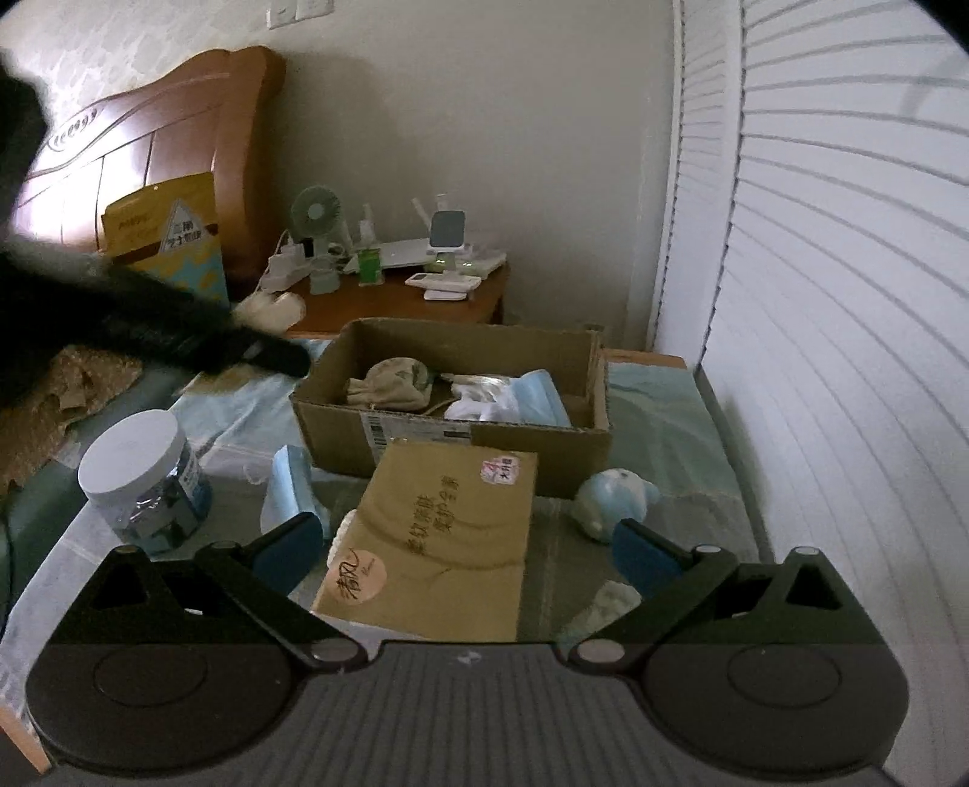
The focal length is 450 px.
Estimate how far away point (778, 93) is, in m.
0.237
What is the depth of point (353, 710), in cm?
4.1
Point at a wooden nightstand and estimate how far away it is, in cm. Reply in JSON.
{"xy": [392, 299], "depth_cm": 77.1}
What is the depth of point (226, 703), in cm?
3.9
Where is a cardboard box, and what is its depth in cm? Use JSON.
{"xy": [429, 561], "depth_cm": 20.6}
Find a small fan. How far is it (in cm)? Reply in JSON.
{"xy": [314, 211], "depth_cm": 74.2}
